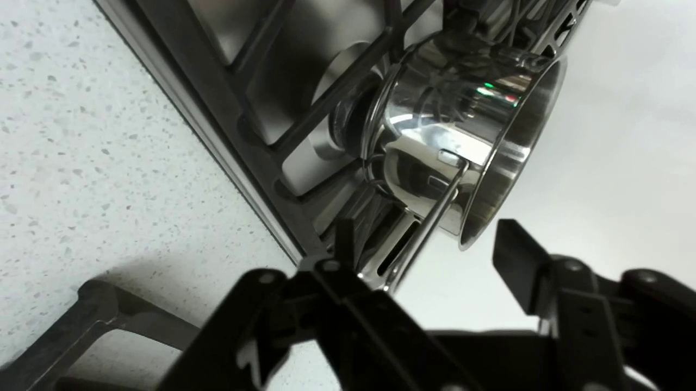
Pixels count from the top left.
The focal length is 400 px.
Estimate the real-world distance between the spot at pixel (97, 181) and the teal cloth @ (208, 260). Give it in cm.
not visible
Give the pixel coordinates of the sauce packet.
not found
